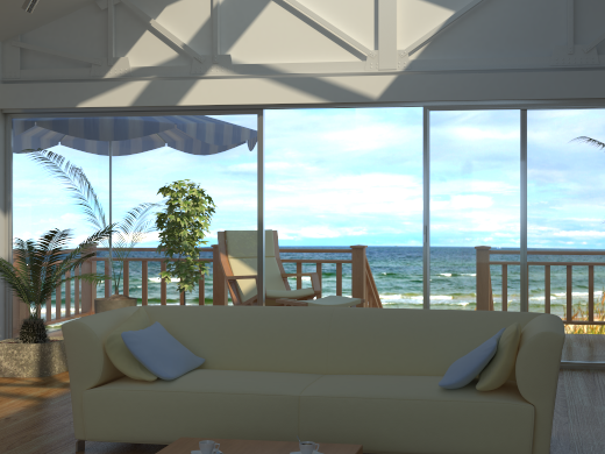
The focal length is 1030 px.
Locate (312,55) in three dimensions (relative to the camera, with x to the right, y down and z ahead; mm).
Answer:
(79, -1339, 8030)

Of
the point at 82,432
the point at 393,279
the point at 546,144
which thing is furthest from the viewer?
the point at 393,279

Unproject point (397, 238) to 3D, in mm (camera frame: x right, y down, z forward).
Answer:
(1338, 155, 14477)

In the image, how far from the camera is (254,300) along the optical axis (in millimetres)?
8205

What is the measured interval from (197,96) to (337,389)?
3.87 metres

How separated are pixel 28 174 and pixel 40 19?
127 centimetres

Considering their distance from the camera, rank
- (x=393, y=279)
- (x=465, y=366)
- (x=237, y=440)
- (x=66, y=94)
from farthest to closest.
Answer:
(x=393, y=279) > (x=66, y=94) > (x=465, y=366) > (x=237, y=440)

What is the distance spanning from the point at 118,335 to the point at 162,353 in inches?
9.2

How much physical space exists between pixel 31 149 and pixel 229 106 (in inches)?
68.9

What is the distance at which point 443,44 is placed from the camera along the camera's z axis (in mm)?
7788

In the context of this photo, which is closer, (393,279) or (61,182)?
(61,182)

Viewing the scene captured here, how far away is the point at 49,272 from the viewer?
7456mm

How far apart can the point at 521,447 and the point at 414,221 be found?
9.91 m

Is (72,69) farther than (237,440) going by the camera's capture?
Yes

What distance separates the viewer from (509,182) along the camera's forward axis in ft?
25.2

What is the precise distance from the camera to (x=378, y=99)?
7.81 m

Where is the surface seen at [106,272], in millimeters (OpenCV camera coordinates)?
(-1586, 371, 8486)

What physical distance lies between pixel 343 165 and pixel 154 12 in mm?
6504

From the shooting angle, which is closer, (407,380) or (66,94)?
(407,380)

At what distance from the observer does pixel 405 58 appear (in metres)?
7.81

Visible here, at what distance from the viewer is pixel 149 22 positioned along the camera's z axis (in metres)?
8.34

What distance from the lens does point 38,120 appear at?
8596 mm

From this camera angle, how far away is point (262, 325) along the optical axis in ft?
18.4
